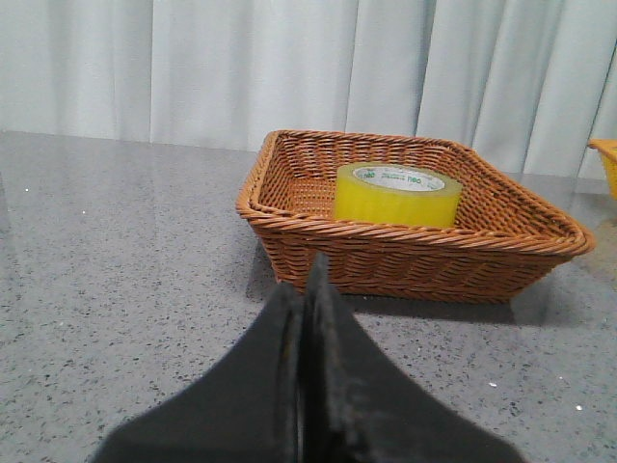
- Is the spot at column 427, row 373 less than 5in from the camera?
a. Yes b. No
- b. No
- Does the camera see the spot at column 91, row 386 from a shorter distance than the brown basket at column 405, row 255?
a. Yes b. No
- a. Yes
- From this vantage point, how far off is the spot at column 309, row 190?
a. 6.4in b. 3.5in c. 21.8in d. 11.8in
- c. 21.8in
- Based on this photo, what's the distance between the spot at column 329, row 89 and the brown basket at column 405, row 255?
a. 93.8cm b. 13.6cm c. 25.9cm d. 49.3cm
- d. 49.3cm
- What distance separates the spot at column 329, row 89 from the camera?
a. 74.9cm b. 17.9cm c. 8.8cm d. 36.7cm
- a. 74.9cm
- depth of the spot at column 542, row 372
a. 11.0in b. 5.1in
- a. 11.0in
